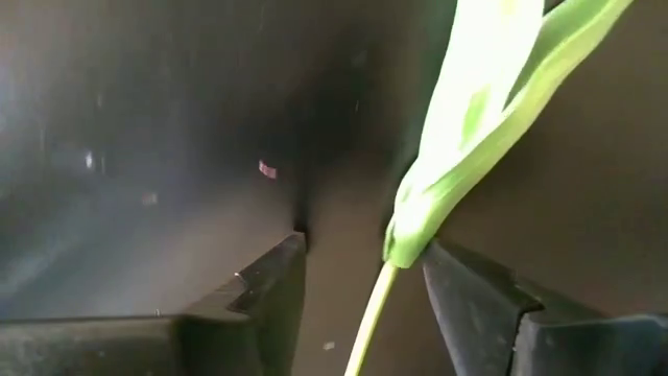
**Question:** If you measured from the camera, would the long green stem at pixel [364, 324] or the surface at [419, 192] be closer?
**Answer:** The surface at [419, 192].

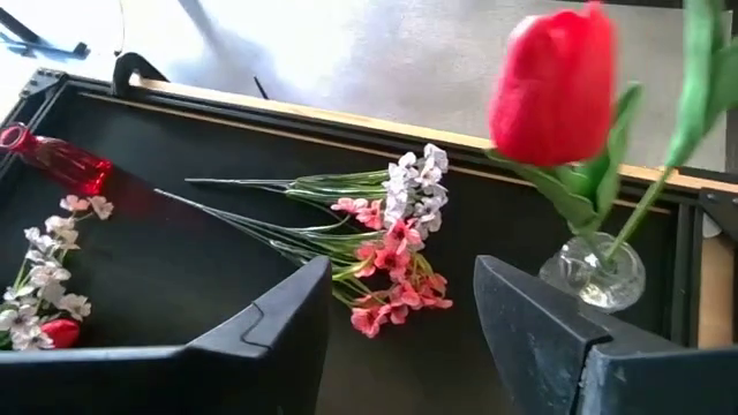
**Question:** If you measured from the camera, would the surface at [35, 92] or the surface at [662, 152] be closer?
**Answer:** The surface at [35, 92].

